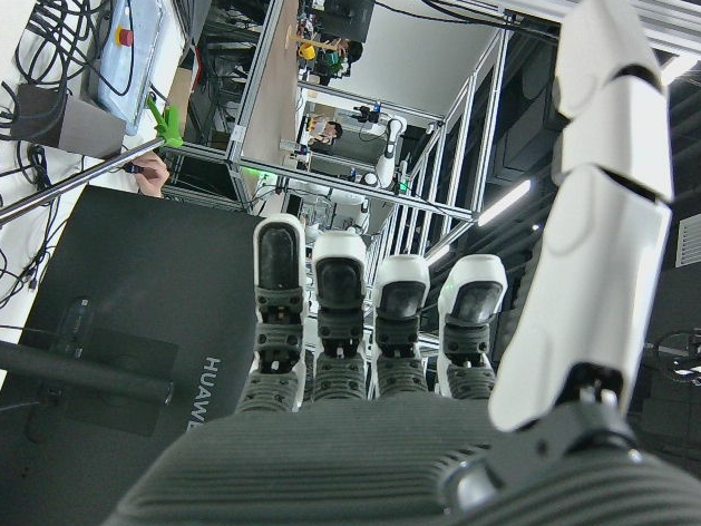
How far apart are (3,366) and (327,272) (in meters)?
0.576

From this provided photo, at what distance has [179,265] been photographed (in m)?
0.732

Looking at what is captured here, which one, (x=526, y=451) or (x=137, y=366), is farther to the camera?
(x=137, y=366)

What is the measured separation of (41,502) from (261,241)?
0.668 metres

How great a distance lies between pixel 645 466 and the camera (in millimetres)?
78

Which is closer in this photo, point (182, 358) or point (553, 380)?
point (553, 380)

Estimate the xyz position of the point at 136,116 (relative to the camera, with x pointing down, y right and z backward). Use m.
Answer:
(-0.305, -0.446, -1.080)

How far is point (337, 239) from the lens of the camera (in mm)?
192

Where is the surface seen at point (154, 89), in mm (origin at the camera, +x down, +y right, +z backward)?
(-399, -452, -1194)

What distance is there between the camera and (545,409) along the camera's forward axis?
9.5 cm

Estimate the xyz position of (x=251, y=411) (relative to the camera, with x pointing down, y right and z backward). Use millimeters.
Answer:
(33, -22, -113)

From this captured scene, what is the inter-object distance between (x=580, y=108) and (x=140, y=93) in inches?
44.25

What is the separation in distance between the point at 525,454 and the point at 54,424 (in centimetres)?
73.6

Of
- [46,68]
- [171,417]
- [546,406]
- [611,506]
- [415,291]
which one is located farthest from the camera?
[46,68]

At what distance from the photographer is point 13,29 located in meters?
0.589

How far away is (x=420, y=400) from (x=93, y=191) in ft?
2.575

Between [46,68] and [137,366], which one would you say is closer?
[137,366]

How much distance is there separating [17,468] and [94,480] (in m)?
0.103

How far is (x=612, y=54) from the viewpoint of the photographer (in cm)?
10.8

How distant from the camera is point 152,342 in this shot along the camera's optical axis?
2.284 ft

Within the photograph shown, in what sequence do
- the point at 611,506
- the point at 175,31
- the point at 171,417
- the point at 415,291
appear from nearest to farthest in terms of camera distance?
the point at 611,506 < the point at 415,291 < the point at 171,417 < the point at 175,31

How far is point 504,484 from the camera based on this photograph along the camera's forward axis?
86 millimetres

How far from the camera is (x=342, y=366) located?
19.5cm
